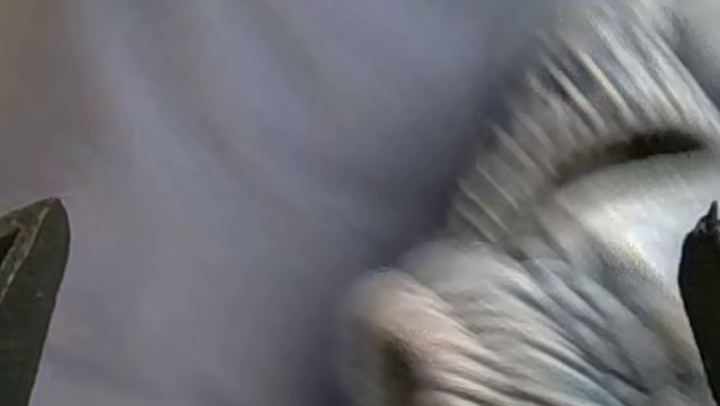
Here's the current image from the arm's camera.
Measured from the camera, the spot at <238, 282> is 9.0 in away.
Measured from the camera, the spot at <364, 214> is 9.6 in away.
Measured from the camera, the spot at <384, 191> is 9.7 in away.
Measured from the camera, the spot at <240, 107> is 9.1 in away.
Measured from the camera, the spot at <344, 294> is 9.5 in away.
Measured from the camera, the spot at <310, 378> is 9.4 in away.
